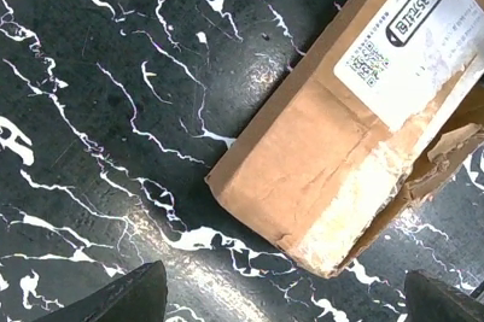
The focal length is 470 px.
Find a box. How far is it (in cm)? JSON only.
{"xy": [373, 119], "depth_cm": 23.4}
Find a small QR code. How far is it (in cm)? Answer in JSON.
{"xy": [368, 60], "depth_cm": 22.7}
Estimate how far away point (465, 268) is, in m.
0.346
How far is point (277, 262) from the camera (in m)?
0.314
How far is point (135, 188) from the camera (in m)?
0.285
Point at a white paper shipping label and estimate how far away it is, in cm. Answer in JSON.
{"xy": [430, 30], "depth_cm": 23.1}
